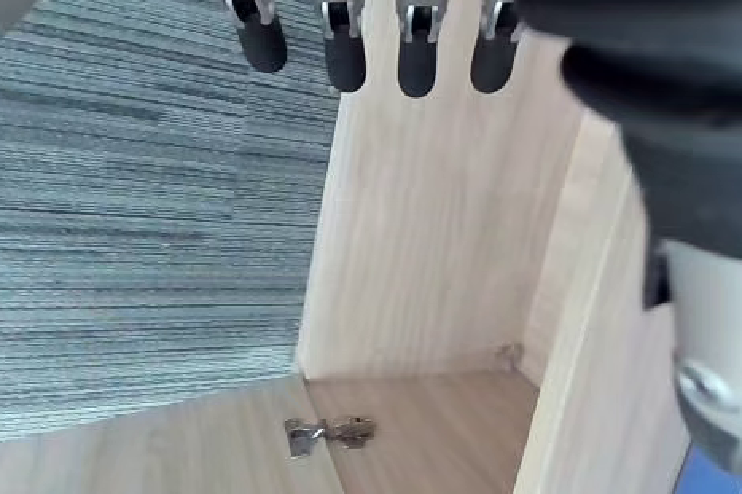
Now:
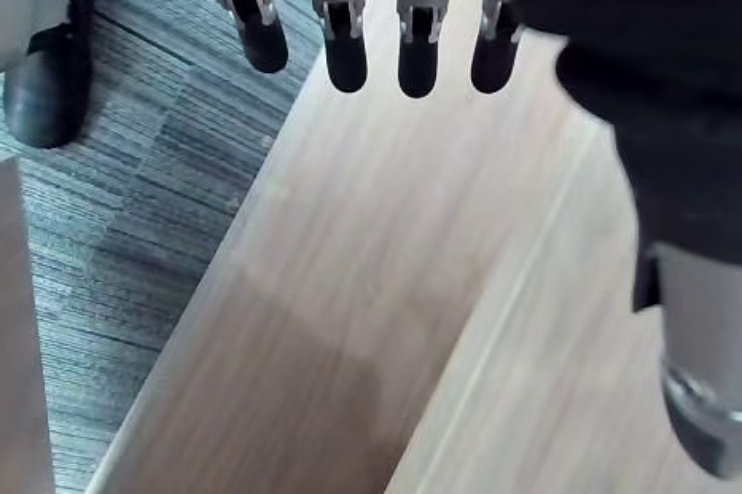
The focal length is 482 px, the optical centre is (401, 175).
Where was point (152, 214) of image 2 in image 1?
[273, 112]
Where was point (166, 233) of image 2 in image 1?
[289, 126]
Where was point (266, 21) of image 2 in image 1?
on the gripper
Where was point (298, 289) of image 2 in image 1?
[414, 145]
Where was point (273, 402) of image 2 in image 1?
[419, 242]
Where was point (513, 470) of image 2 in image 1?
hidden
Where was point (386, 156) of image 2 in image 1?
[460, 2]
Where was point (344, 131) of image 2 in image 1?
out of view
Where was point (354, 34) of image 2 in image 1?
on the gripper
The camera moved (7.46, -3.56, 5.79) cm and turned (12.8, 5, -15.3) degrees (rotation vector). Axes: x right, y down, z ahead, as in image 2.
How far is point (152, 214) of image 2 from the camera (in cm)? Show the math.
Same point in image 1: (273, 112)
Lens distortion: small
Corrected for the turn = (273, 112) rotated by (-12.8, -5, 15.3) degrees = (236, 181)
Shift in x = 236 - 152 = 84 px
Pixels from centre = 236 - 401 = -165 px
Depth = (focal length × move right - pixels from centre × move ahead) / shift = (482 × 7.46 - (-165) × 5.79) / 84 = (3595.72 - (-955.35)) / 84 = 4551.07 / 84 = 54.2 cm
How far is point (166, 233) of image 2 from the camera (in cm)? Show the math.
Same point in image 1: (289, 126)
Lens distortion: small
Corrected for the turn = (289, 126) rotated by (-12.8, -5, 15.3) degrees = (248, 199)
Shift in x = 248 - 166 = 82 px
Pixels from centre = 248 - 401 = -153 px
Depth = (focal length × move right - pixels from centre × move ahead) / shift = (482 × 7.46 - (-153) × 5.79) / 82 = (3595.72 - (-885.87)) / 82 = 4481.59 / 82 = 54.7 cm
